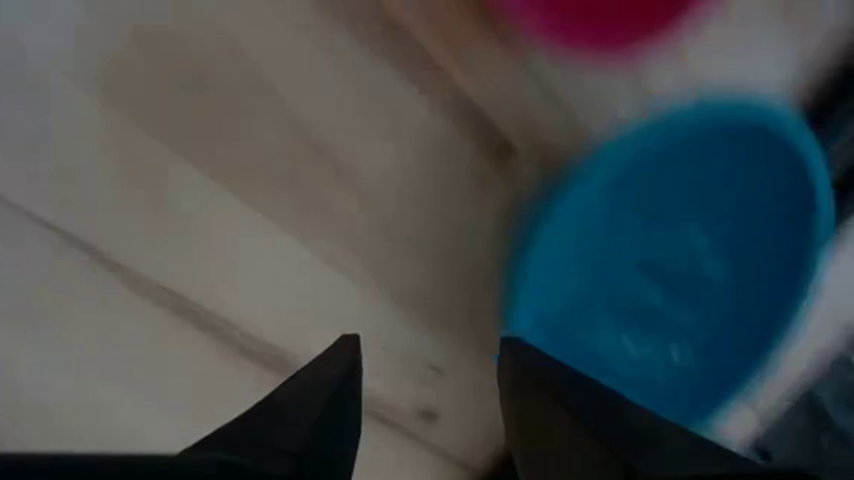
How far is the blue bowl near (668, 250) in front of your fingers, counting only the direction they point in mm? 105 mm.
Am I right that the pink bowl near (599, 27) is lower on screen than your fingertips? No.
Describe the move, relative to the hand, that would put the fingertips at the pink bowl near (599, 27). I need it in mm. Right: 63 mm; up: 75 mm; forward: 84 mm.
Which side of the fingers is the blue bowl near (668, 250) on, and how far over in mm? Right: 116 mm.
